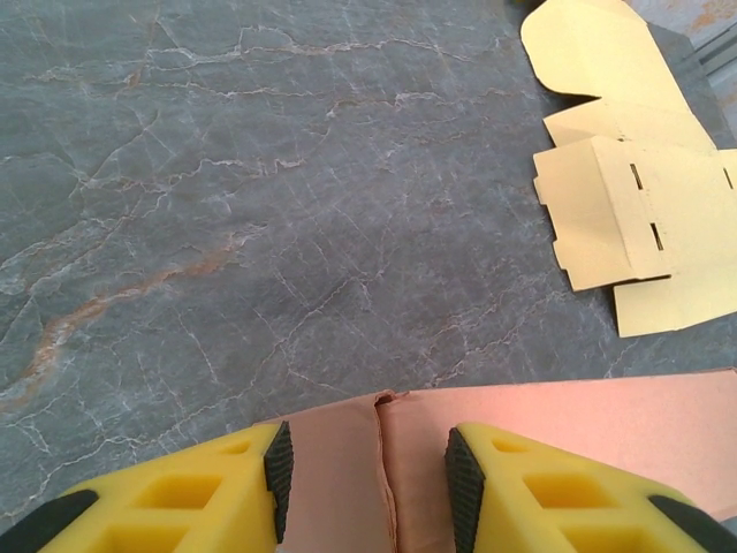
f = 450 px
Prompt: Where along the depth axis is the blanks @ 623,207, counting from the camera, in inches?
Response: 11.7 in.

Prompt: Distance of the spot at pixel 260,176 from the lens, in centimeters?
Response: 21.1 cm.

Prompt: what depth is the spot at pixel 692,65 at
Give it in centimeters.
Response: 52.3 cm.

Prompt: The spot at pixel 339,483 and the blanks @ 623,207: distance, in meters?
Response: 0.278 m.

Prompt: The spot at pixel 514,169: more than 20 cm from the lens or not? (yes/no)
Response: Yes.

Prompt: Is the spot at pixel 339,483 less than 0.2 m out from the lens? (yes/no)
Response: Yes.

